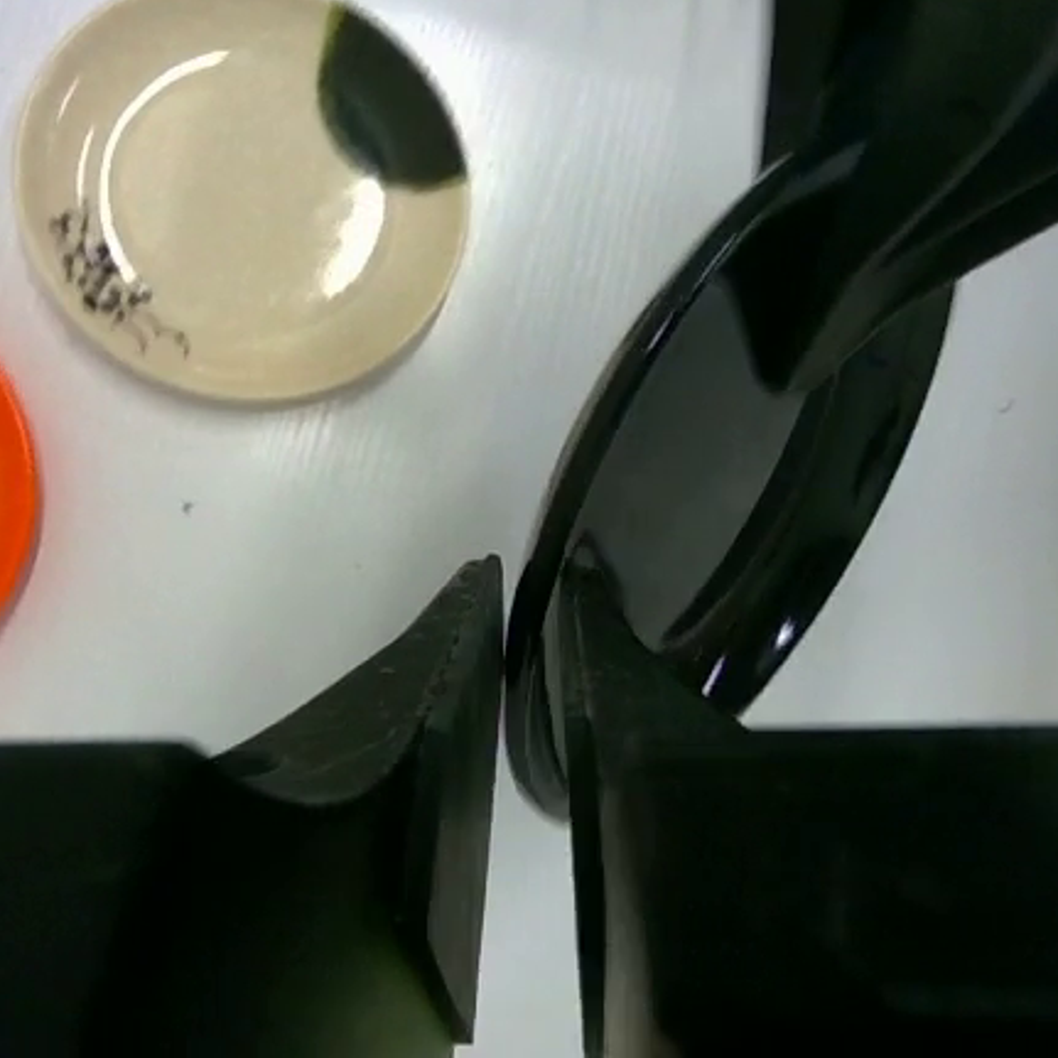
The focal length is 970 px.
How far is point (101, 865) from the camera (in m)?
0.03
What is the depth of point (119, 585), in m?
0.33
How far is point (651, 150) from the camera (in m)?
0.39
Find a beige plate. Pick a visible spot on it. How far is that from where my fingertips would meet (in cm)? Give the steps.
Where the fingertips would meet: at (530, 590), depth ~ 14.9 cm
Beige plate: at (239, 168), depth ~ 34.6 cm
Forward = object depth - fingertip depth = 34.6 - 14.9 = 19.7 cm
Right of the fingertips ~ -11.4 cm
Down from the fingertips ~ -12.8 cm
Distance = sqrt(forward**2 + right**2 + down**2) = sqrt(19.7**2 + (-11.4)**2 + (-12.8)**2) = 26.1 cm
